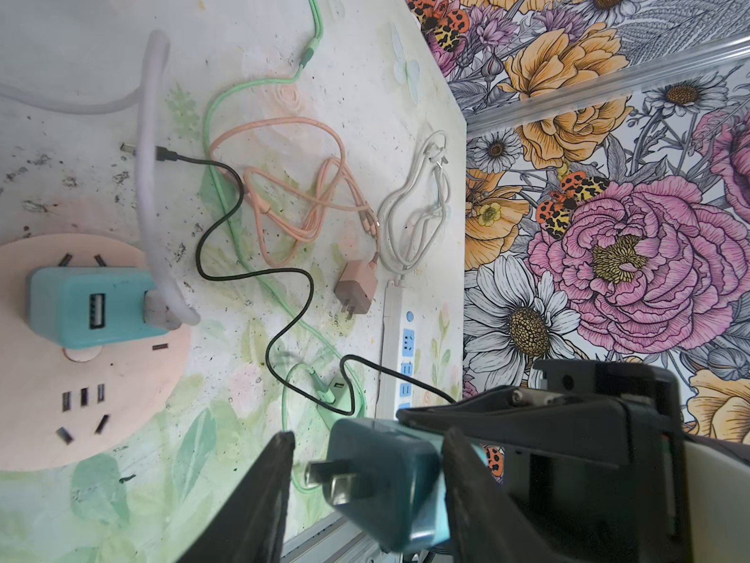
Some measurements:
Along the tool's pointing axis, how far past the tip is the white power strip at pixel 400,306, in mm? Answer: 298 mm
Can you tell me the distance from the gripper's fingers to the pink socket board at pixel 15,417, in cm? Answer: 15.2 cm
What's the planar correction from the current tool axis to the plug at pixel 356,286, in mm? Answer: 9 mm to the left and 79 mm down
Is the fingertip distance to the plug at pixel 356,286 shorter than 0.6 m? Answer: yep
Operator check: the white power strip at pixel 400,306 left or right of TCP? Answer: right
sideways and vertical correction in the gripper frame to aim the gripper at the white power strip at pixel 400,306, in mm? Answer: 47 mm to the right and 142 mm down
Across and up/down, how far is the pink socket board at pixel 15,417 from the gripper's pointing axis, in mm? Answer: 146 mm to the left and 23 mm down
